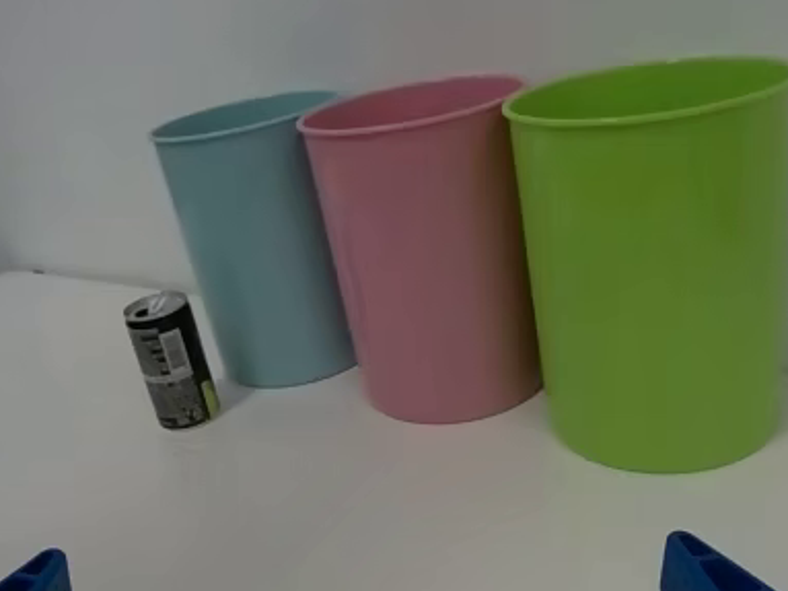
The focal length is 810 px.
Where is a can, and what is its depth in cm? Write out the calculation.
Location: (173, 363)
Edge pixels: (151, 294), (194, 425)
Size in the image = √((194 - 151)² + (425 - 294)²) = 138 px
Actual size ≈ 11.2 cm
Depth = focal length · actual size / size in the image = 810 · 11.2 / 138 = 65.7 cm
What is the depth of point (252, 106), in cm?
70.5
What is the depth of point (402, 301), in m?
0.545
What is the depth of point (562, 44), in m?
0.537
